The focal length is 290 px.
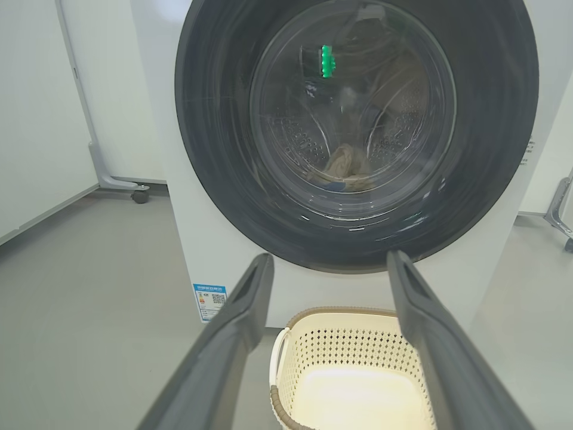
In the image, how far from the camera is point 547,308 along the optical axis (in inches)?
25.47

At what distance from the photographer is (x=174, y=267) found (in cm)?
79.2

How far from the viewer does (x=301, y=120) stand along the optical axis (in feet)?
1.37

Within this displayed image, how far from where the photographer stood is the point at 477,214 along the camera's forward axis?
0.38m

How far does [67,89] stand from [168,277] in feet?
2.13

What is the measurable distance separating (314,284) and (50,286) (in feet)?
2.12

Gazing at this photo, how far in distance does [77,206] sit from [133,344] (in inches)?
27.47

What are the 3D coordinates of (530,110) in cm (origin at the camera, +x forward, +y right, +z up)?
(30.6, 28.8, 12.4)

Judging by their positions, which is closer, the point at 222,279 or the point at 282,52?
the point at 282,52

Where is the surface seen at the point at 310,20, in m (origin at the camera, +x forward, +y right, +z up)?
(0.340, 0.028, 0.233)

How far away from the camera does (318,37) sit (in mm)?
354

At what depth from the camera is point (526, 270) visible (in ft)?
2.51

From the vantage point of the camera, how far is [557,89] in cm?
31.6

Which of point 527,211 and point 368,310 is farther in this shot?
point 527,211

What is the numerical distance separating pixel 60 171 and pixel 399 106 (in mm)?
986

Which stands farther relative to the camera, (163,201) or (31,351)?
(163,201)

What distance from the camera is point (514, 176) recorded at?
37.9 centimetres
